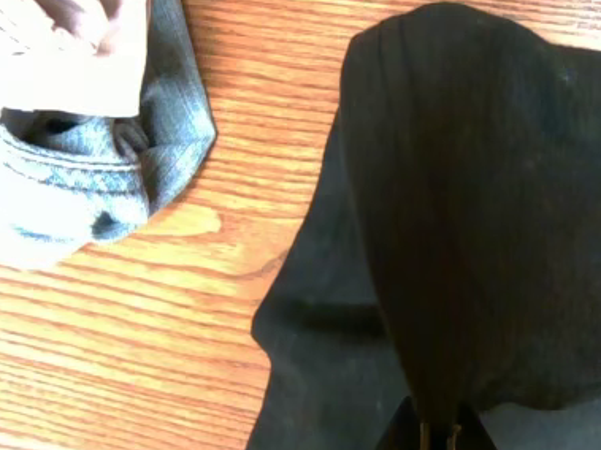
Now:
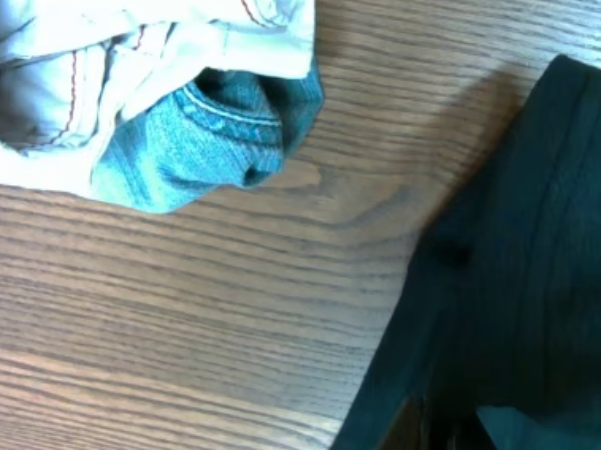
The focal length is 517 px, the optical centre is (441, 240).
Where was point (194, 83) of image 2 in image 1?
[2, 126]
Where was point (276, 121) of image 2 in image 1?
[127, 165]
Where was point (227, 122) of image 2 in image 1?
[55, 170]
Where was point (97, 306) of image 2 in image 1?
[1, 366]
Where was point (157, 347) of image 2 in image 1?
[64, 411]
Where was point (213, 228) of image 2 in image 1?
[112, 281]
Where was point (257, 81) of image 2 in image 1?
[107, 120]
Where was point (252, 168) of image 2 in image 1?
[105, 219]
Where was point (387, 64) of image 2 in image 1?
[283, 93]
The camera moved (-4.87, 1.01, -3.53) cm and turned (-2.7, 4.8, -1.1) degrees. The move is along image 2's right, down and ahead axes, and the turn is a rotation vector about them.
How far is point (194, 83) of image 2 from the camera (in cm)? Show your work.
In image 1: (2, 126)
Lens distortion: too large to triangulate
Depth ≈ 15.7 cm
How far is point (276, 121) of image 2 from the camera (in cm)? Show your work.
In image 1: (127, 165)
Lens distortion: small
With the camera's turn undone = (127, 165) rotated by (2.7, -4.8, 1.1) degrees = (63, 128)
Shift in x = 63 - 276 = -213 px
Pixels from centre = 63 - 441 = -378 px
Depth = (focal length × move right - pixels from centre × move ahead) / shift = (517 × (-4.87) - (-378) × (-3.53)) / (-213) = (-2517.79 - 1334.34) / (-213) = -3852.13 / (-213) = 18.1 cm
